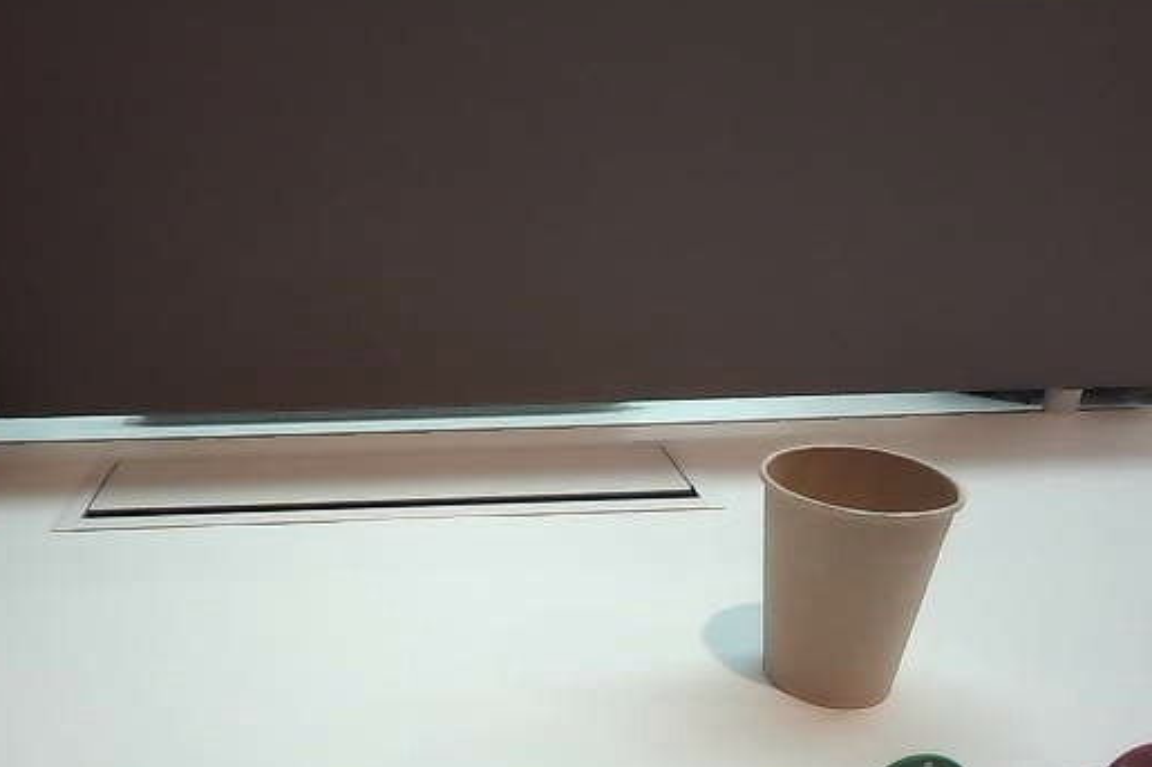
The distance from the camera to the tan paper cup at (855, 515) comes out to 37.5 cm.
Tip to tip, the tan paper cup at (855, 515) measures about 10.8 cm.
